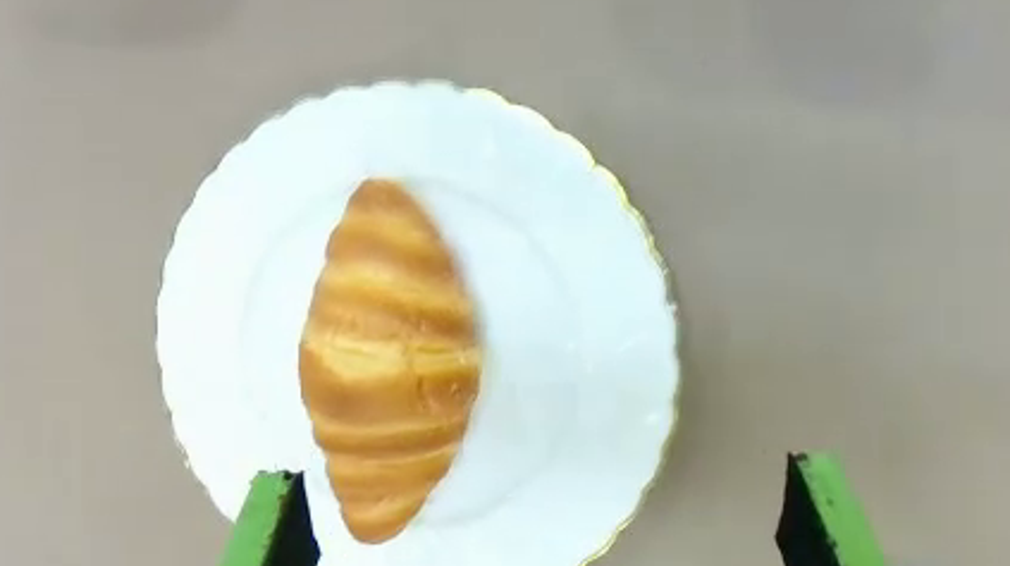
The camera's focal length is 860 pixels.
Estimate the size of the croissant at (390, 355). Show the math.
True span ~ 14.3 cm
Edge pixels: (390, 182), (390, 538)
Span in the image = 538 - 182 = 356 px
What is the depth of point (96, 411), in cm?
38.9
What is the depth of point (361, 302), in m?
0.315
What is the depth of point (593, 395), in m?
0.331
